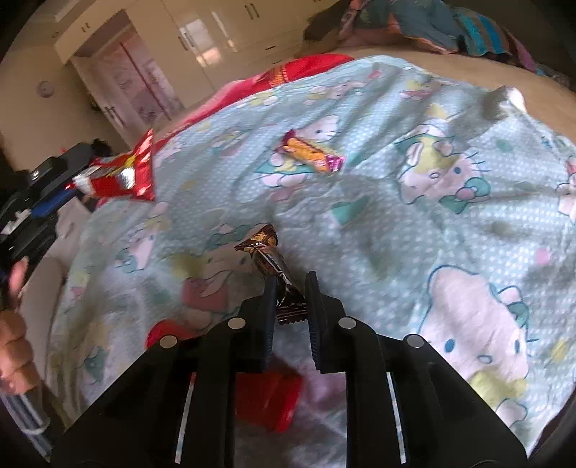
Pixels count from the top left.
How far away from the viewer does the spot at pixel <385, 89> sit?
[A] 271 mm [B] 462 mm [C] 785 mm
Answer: A
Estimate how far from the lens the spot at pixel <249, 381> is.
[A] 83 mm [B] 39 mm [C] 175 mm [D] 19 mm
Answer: A
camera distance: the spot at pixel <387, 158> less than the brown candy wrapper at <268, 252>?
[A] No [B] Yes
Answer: A
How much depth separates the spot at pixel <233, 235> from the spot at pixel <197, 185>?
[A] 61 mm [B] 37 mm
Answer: A
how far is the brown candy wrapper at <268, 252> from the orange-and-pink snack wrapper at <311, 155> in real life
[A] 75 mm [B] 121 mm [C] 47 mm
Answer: B
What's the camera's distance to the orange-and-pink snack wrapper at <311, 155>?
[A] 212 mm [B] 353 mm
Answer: A
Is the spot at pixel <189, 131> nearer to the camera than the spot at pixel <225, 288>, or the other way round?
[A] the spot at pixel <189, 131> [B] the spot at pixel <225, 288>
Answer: B
